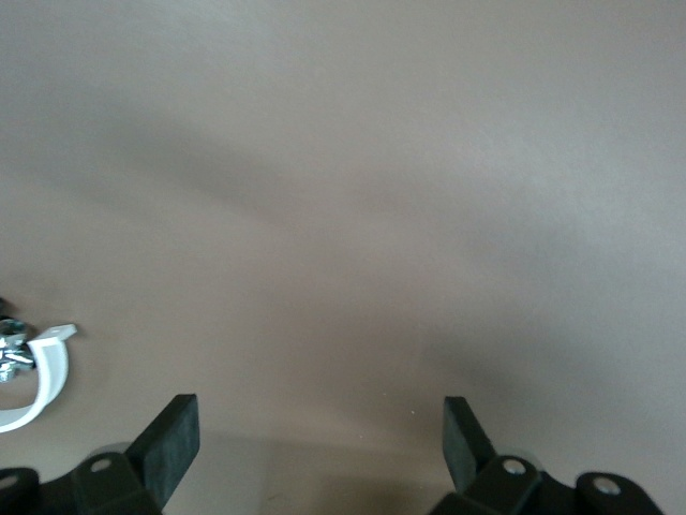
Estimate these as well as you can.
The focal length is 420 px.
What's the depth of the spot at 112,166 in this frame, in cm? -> 32.3 centimeters
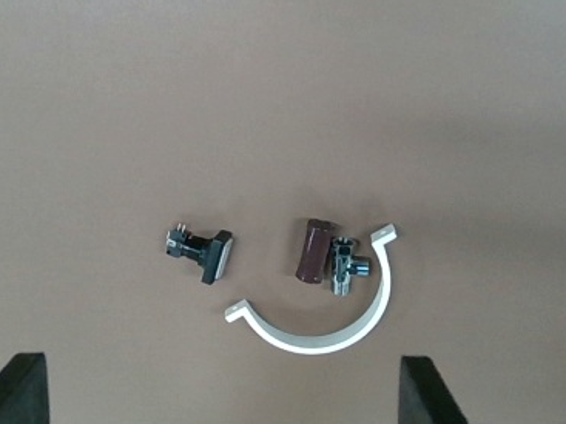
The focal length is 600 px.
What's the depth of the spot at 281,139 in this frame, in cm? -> 59.8 centimeters
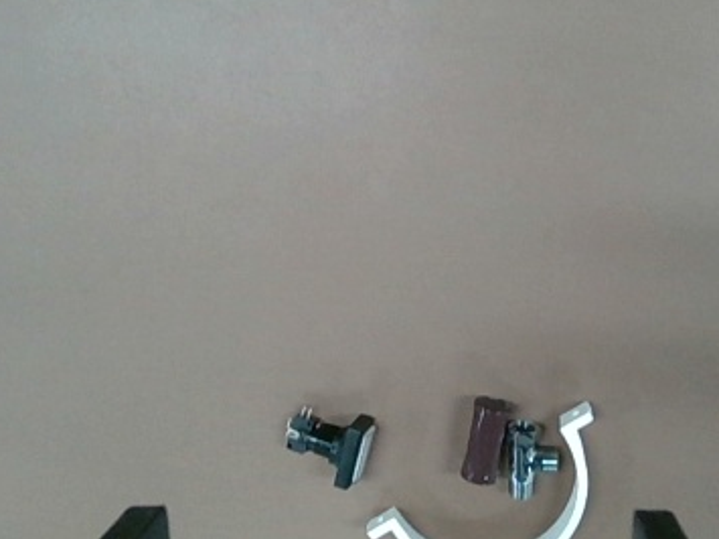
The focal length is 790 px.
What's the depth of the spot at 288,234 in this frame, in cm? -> 60.1 centimeters
